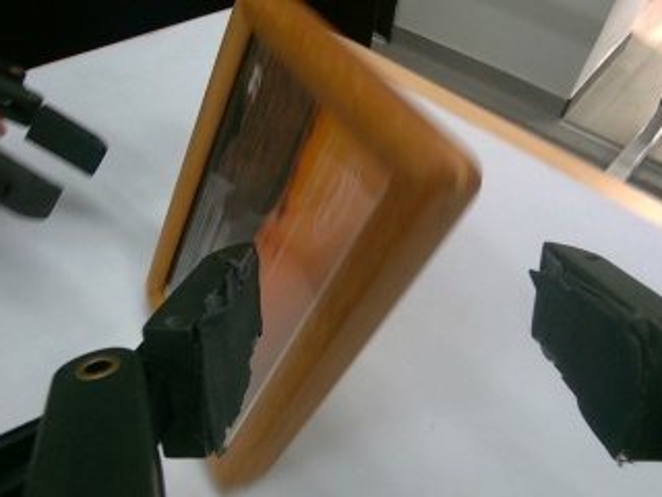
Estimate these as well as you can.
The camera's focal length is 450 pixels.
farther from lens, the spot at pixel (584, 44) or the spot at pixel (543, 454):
The spot at pixel (584, 44).
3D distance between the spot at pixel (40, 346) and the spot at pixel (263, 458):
14 cm.
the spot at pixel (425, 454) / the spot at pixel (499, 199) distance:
20 cm.
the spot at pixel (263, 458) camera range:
19 cm.
